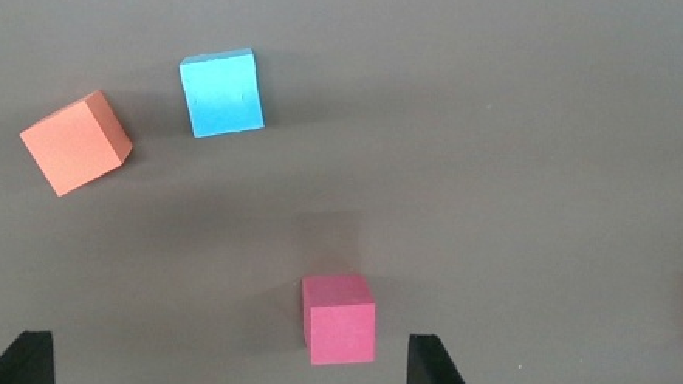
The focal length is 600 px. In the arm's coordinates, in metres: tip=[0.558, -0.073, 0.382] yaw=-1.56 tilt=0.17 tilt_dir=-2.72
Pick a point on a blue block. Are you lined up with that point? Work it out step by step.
Blue block: at (222, 93)
Spot straight below the gripper: (230, 101)
Offset right in the image ≈ -0.006 m
Offset up in the image ≈ 0.007 m
Image right, in the arm's axes = (cos(yaw), sin(yaw)) = (cos(-1.56), sin(-1.56)) = (0.011, -1.000)
Image up, in the arm's axes = (-sin(yaw), cos(yaw)) = (1.000, 0.011)
Move = offset right × image right + offset up × image up = -0.006 × (0.011, -1.000) + 0.007 × (1.000, 0.011) = (0.007, 0.006) m
New position = tip + move = (0.558, -0.073) + (0.007, 0.006) = (0.565, -0.067) m
Length of the move = √(0.007² + 0.006²) = 0.009 m
Lined up (within 0.02 m)? 0.009 < 0.02, so yes
